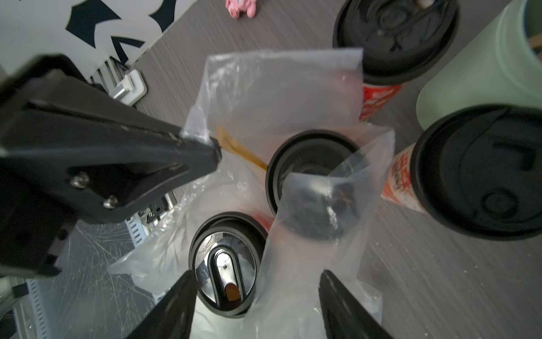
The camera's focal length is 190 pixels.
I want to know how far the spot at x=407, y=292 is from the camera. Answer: 277 mm
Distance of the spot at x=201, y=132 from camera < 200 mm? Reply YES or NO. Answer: YES
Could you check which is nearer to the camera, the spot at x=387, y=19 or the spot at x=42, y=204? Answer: the spot at x=42, y=204
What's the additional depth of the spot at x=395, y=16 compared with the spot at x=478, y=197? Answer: 24 mm
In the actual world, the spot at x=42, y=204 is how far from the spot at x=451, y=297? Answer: 431 mm
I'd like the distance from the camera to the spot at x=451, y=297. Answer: 262 mm
